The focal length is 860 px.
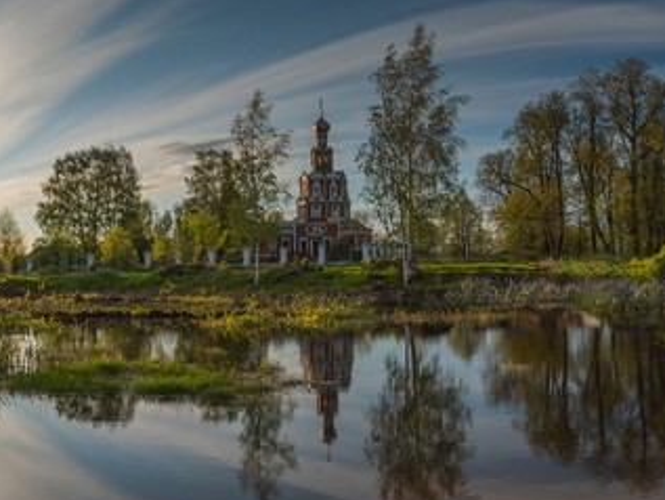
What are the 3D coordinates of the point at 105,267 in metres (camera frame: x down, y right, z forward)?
(1.37, -19.12, 75.39)

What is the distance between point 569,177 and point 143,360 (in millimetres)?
47422

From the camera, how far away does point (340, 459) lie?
1215 centimetres

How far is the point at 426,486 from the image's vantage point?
10679 mm

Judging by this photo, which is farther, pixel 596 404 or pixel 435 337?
pixel 435 337

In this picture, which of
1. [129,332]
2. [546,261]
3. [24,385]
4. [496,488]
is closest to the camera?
[496,488]

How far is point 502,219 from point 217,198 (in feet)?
71.3

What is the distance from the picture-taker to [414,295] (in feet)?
136

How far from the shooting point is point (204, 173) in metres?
65.6

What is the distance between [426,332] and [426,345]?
3530mm

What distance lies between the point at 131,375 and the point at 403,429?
770cm

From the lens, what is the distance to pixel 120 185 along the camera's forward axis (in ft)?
266

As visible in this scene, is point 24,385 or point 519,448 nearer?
point 519,448

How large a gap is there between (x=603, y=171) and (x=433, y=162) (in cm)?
1839

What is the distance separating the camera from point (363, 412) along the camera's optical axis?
15391mm

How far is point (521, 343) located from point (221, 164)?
43362 millimetres

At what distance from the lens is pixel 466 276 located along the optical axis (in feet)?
155

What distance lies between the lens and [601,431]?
13.3m

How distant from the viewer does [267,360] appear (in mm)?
22020

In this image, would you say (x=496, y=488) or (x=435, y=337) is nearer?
(x=496, y=488)

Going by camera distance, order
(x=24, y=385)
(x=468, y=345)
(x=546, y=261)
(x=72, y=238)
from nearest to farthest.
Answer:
(x=24, y=385) → (x=468, y=345) → (x=546, y=261) → (x=72, y=238)

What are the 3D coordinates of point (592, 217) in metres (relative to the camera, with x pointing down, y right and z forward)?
(-2.31, 18.52, 59.79)

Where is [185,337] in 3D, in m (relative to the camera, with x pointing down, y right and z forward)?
(2.72, -4.61, 28.24)
